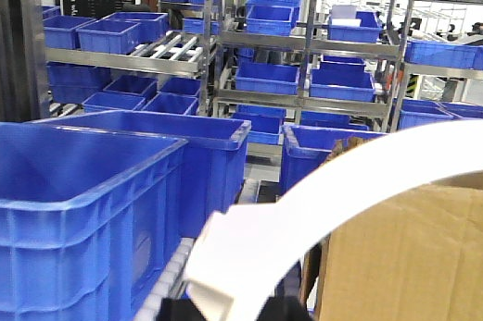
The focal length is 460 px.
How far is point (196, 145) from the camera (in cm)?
71.3
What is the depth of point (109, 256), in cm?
39.1
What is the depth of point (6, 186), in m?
0.73
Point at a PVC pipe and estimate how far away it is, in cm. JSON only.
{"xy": [340, 184], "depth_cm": 10.4}
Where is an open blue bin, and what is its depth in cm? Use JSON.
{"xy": [53, 268], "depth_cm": 31.3}
